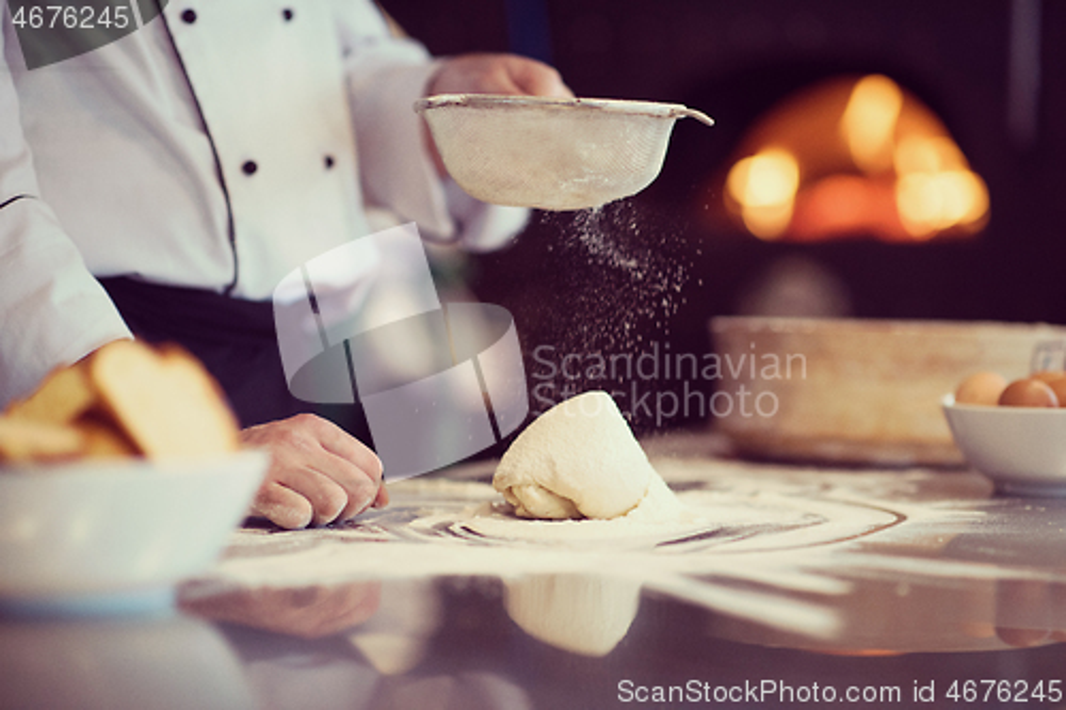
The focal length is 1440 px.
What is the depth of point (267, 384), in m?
1.311
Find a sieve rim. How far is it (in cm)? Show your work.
Pixel: (559, 105)
Endpoints: (416, 101), (713, 120)
Span in the image = √((713 − 416)² + (120 − 101)²) = 298 px
Physical span ≈ 21.1 cm
Depth = focal length × physical span ÷ span in the image = 1440 × 21.1 ÷ 298 = 102.0 cm
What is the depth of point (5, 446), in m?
0.725
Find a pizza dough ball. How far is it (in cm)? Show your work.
Pixel: (576, 463)
Endpoints: (493, 480), (642, 450)
Span in the image = √((642 − 493)² + (480 − 450)²) = 152 px
Physical span ≈ 11.2 cm
Depth = focal length × physical span ÷ span in the image = 1440 × 11.2 ÷ 152 = 106.1 cm
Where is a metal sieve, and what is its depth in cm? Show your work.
Pixel: (551, 146)
Endpoints: (433, 139), (713, 124)
Span in the image = √((713 − 433)² + (139 − 124)²) = 280 px
Physical span ≈ 20.6 cm
Depth = focal length × physical span ÷ span in the image = 1440 × 20.6 ÷ 280 = 105.9 cm
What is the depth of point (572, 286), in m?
1.135
